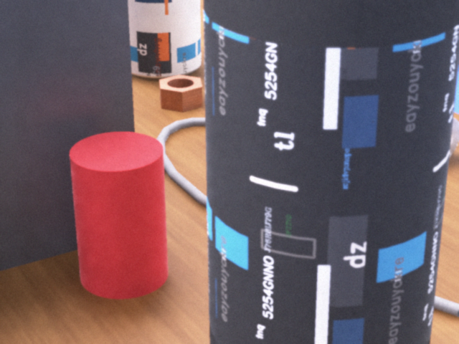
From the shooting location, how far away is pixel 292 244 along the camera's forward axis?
0.286 meters

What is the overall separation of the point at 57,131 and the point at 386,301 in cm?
19.0

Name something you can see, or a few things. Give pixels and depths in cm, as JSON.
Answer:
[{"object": "cylinder", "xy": [120, 213], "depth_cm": 40.4}]

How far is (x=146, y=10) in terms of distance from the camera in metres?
0.629

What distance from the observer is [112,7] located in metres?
0.421

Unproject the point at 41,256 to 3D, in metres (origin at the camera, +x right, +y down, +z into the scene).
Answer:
(-0.086, 0.039, 0.451)

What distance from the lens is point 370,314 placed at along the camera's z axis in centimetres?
29.7

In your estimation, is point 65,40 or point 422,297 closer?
point 422,297

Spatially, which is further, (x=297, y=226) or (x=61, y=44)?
(x=61, y=44)

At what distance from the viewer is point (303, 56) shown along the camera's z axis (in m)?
0.260

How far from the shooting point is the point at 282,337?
0.302 meters

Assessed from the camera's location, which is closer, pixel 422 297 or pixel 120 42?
pixel 422 297

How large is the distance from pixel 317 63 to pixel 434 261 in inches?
3.38

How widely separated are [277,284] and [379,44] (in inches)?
3.16

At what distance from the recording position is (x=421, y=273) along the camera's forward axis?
0.994ft

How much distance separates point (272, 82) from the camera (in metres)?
0.267

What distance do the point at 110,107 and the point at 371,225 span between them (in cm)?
18.7

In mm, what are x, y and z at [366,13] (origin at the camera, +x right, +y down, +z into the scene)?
(35, -41, 254)
